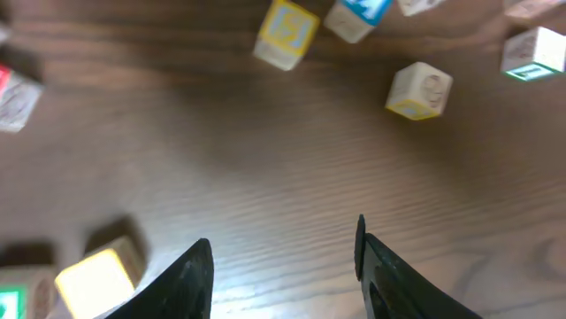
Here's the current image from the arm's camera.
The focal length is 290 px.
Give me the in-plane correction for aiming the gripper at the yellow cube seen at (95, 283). 101 millimetres to the left, 56 millimetres down
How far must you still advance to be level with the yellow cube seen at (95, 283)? 41 millimetres
